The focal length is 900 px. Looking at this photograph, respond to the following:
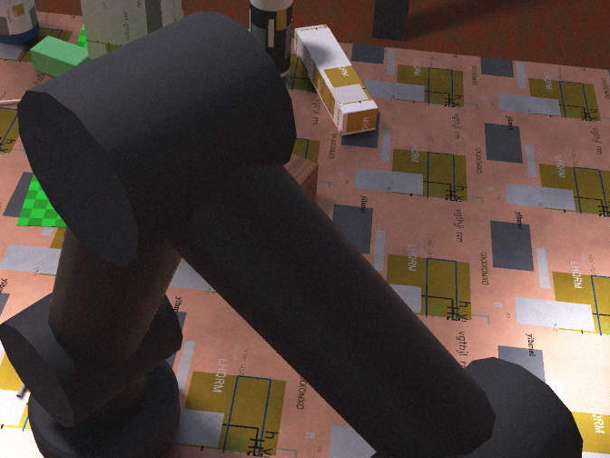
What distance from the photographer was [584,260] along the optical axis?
3.185ft

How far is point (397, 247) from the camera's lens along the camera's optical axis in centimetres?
97.2

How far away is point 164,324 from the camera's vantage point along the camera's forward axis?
28.03 inches

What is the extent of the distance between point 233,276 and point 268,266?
0.76 inches

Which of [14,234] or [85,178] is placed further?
[14,234]

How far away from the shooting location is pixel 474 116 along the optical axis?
1.140 metres

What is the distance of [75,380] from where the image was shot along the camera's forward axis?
2.193ft

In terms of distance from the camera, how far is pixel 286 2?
1.094 metres

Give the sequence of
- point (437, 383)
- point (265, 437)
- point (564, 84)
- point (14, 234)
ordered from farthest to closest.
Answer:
point (564, 84)
point (14, 234)
point (265, 437)
point (437, 383)

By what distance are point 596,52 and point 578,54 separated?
0.056 metres

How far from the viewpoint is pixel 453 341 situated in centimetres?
88.5

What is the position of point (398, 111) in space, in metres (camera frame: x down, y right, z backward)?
(-0.149, 0.118, -1.140)

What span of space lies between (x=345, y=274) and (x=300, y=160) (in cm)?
51.7

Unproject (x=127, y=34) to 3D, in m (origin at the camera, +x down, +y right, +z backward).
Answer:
(-0.228, -0.209, -1.069)

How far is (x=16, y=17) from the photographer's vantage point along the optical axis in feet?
3.862

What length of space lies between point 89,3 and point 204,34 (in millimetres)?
645

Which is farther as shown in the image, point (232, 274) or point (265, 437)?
point (265, 437)
